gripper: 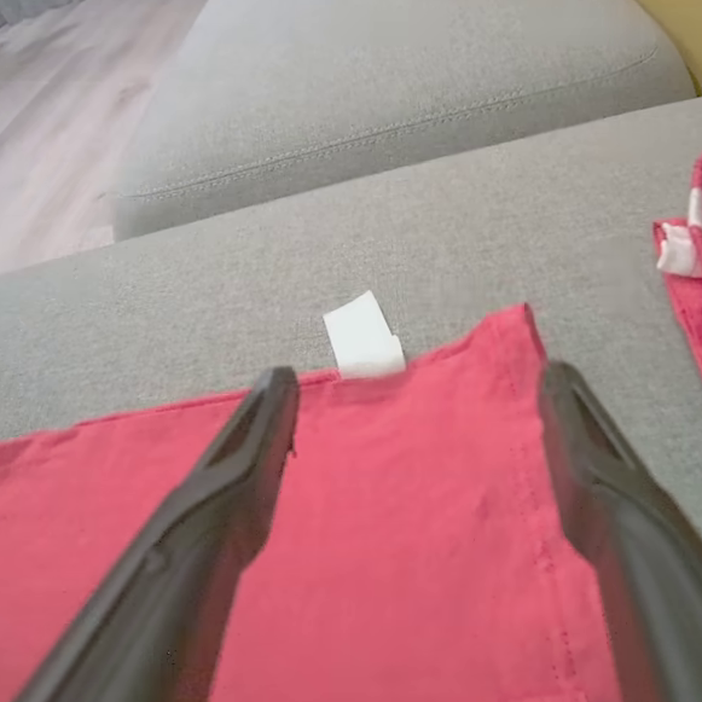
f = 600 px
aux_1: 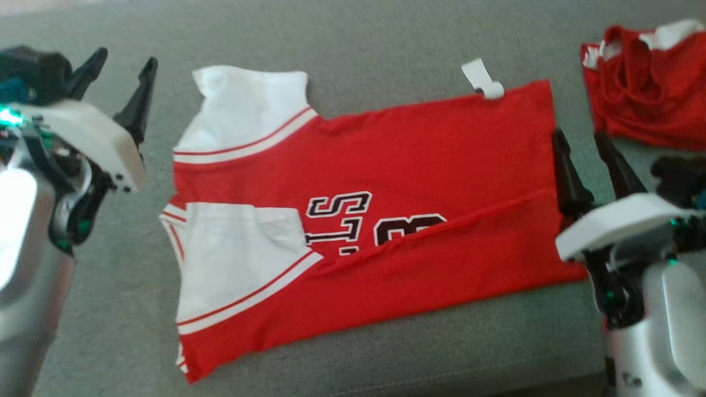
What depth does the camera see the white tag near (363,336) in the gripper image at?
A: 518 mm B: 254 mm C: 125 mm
B
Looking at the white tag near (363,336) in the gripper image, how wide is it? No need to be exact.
26 mm.
